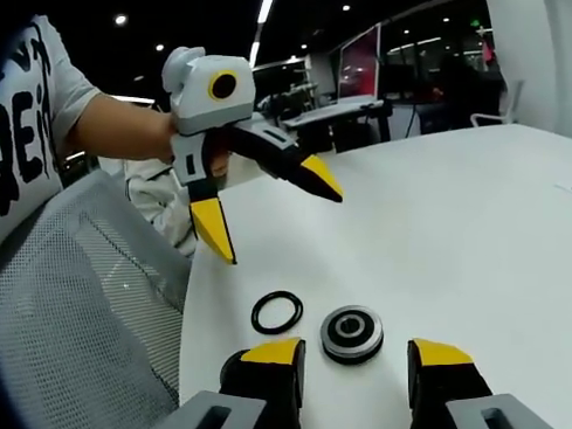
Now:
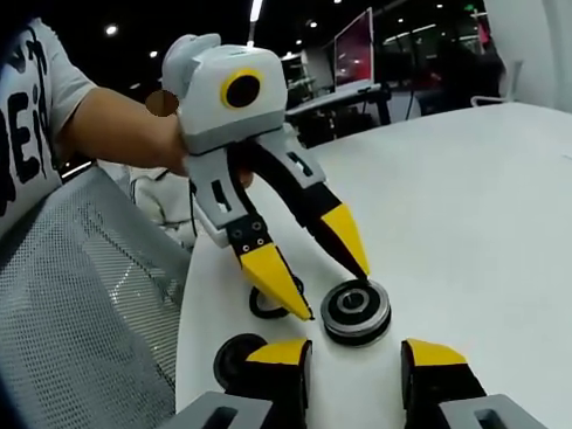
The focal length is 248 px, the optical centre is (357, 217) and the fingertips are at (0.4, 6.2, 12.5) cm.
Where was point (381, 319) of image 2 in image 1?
[375, 343]
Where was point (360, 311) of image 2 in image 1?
[356, 336]
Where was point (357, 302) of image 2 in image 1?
[353, 327]
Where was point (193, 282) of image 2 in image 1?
[194, 291]
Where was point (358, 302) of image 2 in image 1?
[354, 327]
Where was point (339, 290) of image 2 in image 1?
[337, 314]
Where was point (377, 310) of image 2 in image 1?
[371, 335]
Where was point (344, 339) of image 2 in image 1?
[341, 359]
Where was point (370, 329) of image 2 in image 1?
[365, 352]
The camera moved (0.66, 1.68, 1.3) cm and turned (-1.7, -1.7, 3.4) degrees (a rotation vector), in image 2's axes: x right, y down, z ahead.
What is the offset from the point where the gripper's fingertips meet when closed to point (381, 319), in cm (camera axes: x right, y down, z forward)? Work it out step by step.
Match in image 1: (375, 343)
Lens distortion: too large to triangulate
Estimated depth ≈ 13.1 cm
Right of the camera ≈ 1.4 cm
Down from the camera ≈ 5.8 cm
Offset = (right, down, depth) - fingertips = (1.4, 5.8, 13.1) - (0.4, 6.2, 12.5) = (1.0, -0.4, 0.6) cm
Is that point where the fingertips would close? maybe
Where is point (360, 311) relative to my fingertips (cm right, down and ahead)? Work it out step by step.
Match in image 1: (356, 336)
Lens distortion: too large to triangulate
Estimated depth ≈ 13.4 cm
Right of the camera ≈ 0.2 cm
Down from the camera ≈ 5.4 cm
Offset = (right, down, depth) - fingertips = (0.2, 5.4, 13.4) - (0.4, 6.2, 12.5) = (-0.2, -0.8, 0.9) cm
Is that point where the fingertips would close? maybe
